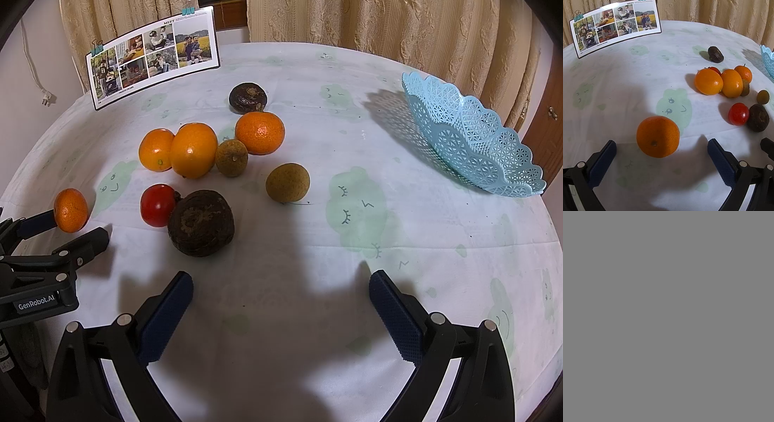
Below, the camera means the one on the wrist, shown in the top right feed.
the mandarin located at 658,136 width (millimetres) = 38
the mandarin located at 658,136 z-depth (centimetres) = 8.6
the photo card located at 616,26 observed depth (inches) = 10.2
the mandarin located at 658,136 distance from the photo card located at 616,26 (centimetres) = 35.7
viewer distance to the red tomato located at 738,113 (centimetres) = 11.2
